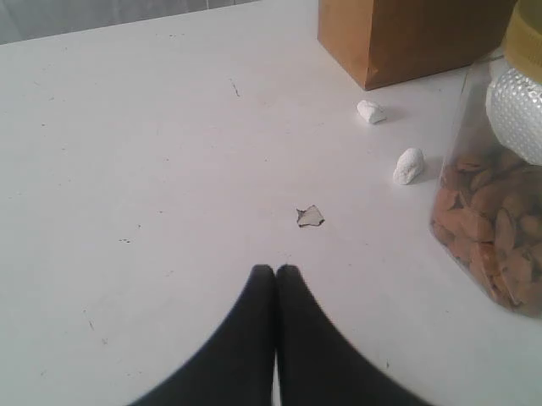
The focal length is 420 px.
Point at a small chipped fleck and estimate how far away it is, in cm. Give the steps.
Pixel: (311, 216)
Endpoints: (297, 216), (321, 215)
Span in pixels = sqrt((321 - 297)**2 + (216 - 215)**2) = 24 px
Actual span ~ 1.9 cm
Depth = focal length * actual span / span in pixels = 420 * 1.9 / 24 = 33.2 cm
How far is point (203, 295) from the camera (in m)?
0.273
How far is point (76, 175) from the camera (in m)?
0.377
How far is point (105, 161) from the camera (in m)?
0.391
